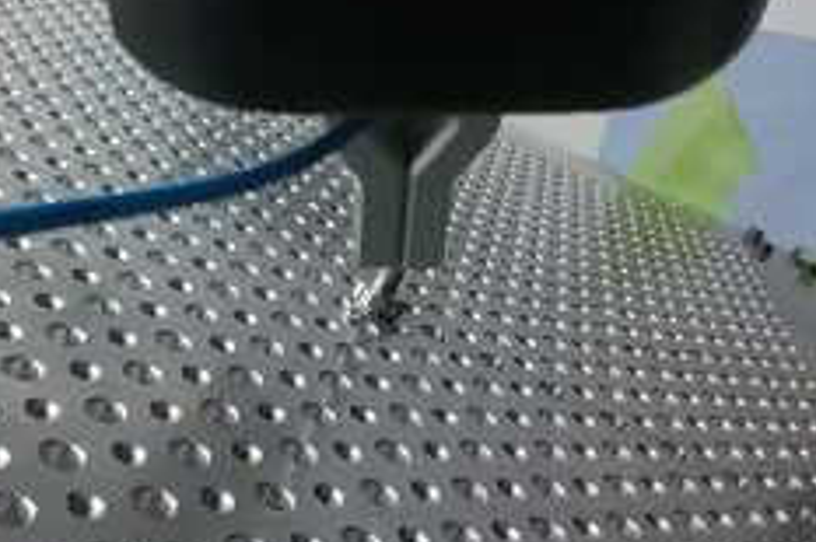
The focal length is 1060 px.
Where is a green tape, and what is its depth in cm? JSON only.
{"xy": [695, 166], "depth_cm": 70.5}
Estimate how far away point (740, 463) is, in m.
0.334
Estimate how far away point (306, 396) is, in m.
0.263
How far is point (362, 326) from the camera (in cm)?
31.4
